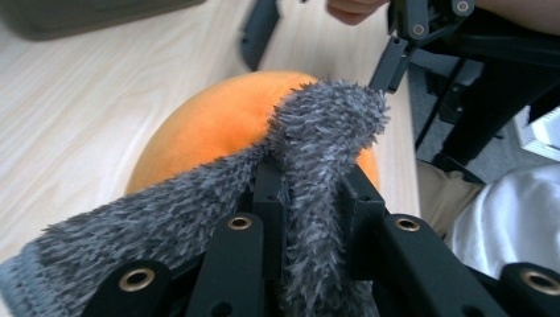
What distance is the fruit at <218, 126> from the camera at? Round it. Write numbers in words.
Eleven centimetres
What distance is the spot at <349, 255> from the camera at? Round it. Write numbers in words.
Eight centimetres
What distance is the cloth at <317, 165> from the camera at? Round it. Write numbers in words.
Eight centimetres
